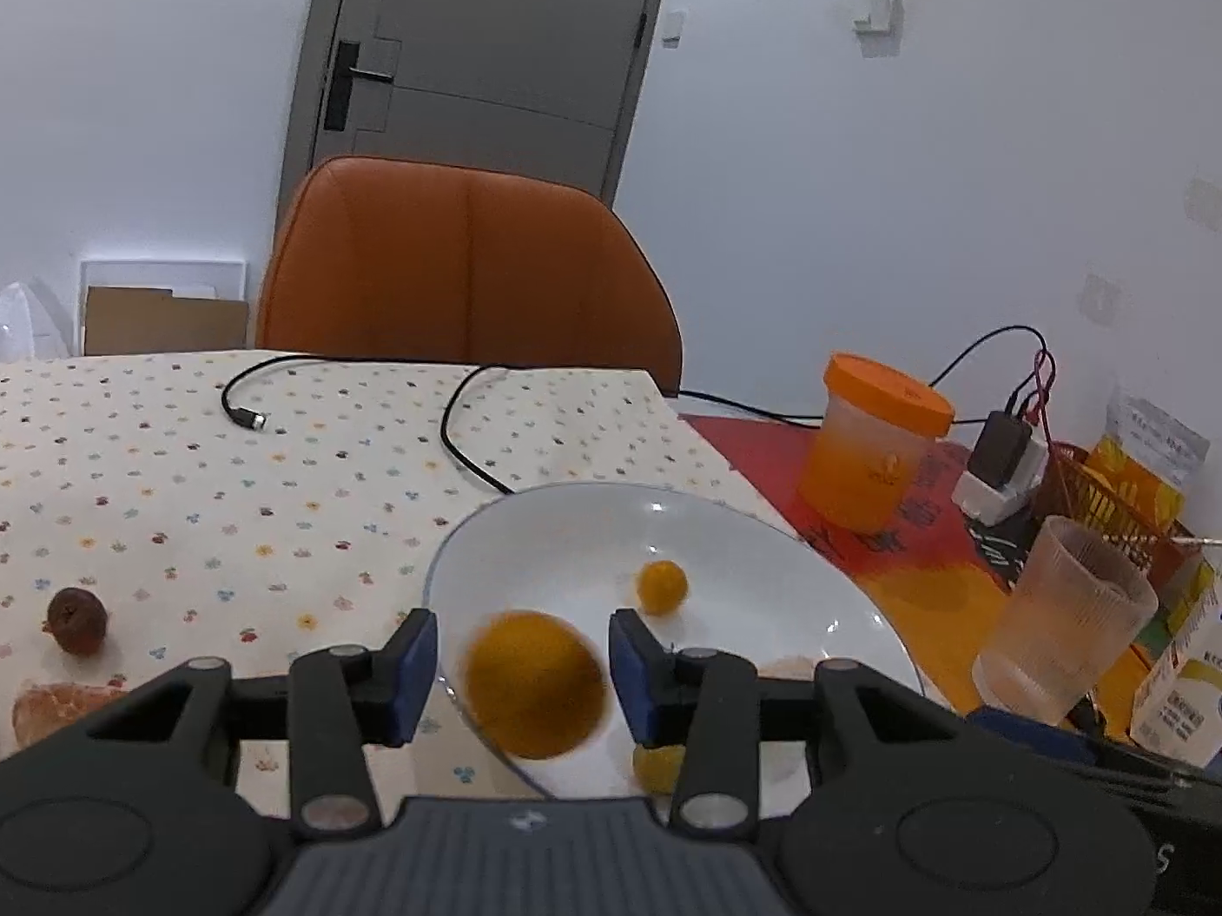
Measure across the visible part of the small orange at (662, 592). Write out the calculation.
Actual size ≈ 2.5 cm
Opposite edges: (655, 561), (668, 613)
Apparent size = √((668 − 655)² + (613 − 561)²) = 54 px
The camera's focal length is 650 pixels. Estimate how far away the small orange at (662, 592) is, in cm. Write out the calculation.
Depth = focal length × actual size / apparent size = 650 × 2.5 / 54 = 30.1 cm
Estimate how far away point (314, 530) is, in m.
0.30
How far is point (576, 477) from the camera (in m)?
0.40
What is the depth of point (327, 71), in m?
1.29
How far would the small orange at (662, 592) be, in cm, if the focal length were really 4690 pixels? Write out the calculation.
Depth = focal length × actual size / apparent size = 4690 × 2.5 / 54 = 217.1 cm
